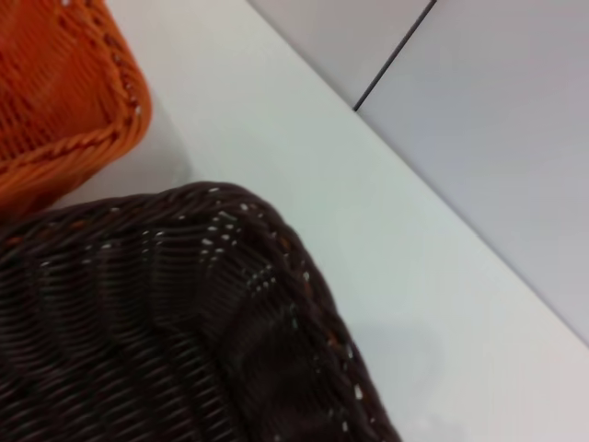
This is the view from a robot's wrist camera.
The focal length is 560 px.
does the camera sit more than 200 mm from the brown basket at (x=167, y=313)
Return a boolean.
true
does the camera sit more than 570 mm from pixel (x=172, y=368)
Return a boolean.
false
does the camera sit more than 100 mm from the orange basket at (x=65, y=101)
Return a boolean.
true
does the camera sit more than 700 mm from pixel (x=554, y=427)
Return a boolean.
false
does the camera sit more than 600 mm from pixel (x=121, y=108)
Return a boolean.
false
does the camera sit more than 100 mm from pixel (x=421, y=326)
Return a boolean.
true
